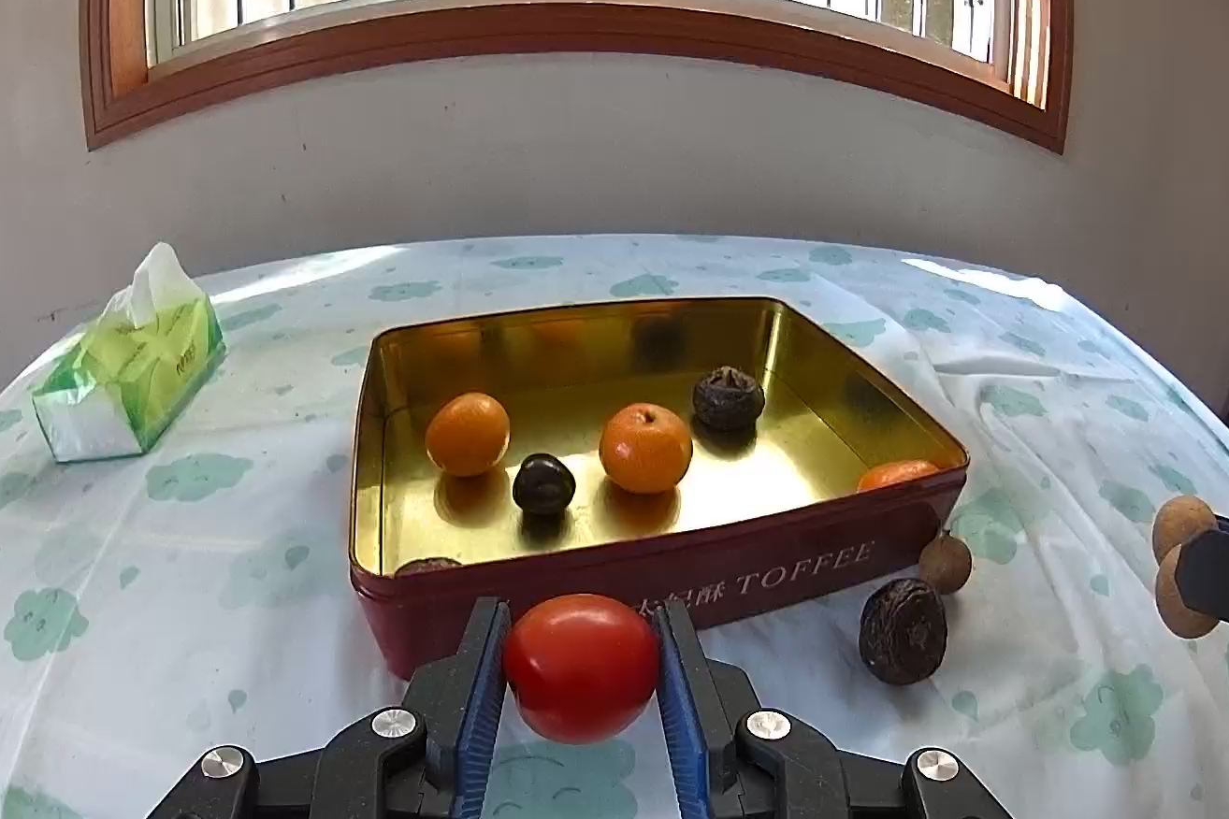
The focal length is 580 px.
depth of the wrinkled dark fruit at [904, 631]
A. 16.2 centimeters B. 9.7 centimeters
A. 16.2 centimeters

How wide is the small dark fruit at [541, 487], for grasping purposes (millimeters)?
24 millimeters

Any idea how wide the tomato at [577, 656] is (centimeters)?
2.9 centimeters

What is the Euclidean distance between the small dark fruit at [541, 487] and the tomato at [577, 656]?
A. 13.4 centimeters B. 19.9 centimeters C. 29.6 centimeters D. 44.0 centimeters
A. 13.4 centimeters

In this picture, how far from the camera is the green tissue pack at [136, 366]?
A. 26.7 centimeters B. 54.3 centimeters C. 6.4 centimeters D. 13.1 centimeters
A. 26.7 centimeters

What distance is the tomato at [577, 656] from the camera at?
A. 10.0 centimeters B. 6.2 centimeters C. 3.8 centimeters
A. 10.0 centimeters

